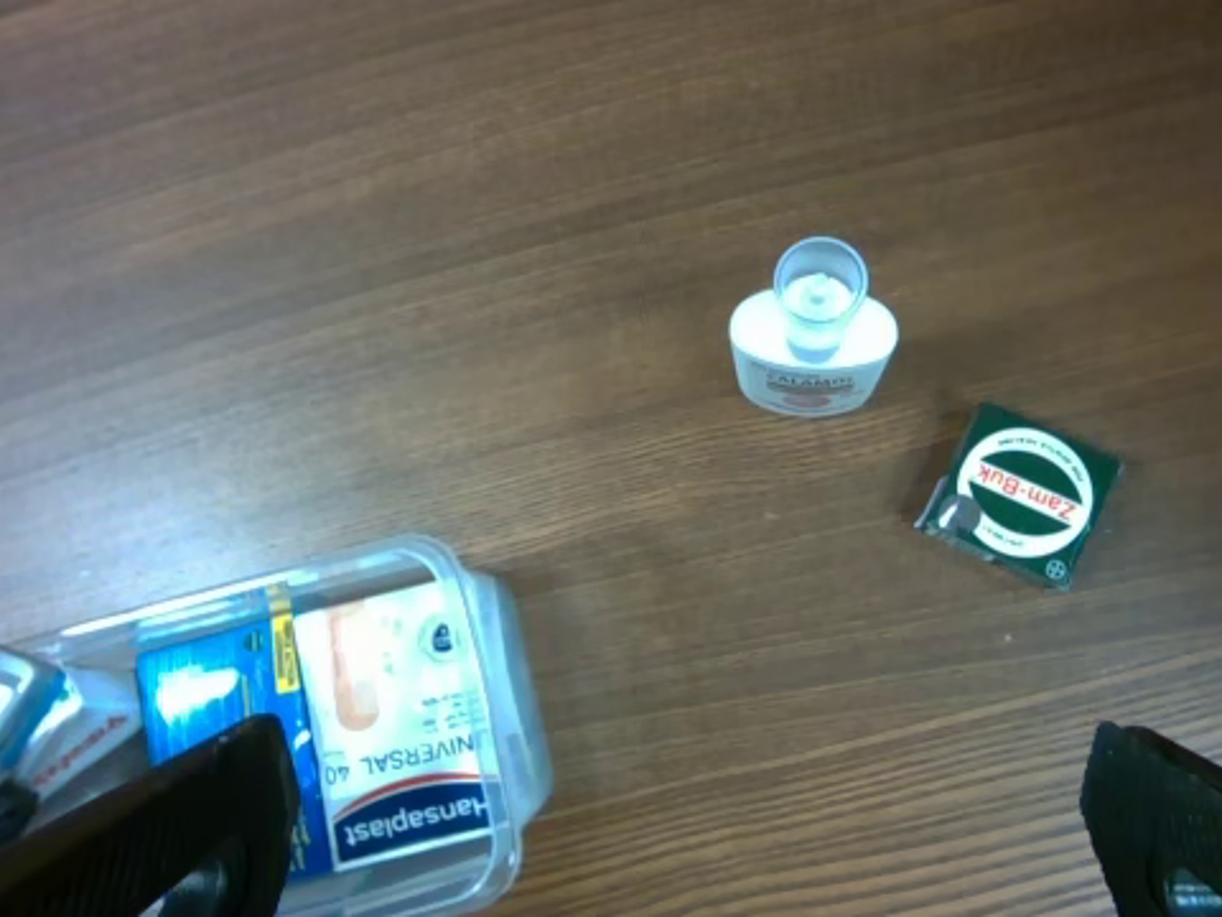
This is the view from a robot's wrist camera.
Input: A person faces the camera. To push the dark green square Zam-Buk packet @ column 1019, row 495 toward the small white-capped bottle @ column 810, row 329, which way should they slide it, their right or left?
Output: right
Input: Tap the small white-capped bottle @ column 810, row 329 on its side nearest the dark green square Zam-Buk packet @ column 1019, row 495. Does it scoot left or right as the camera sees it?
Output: left
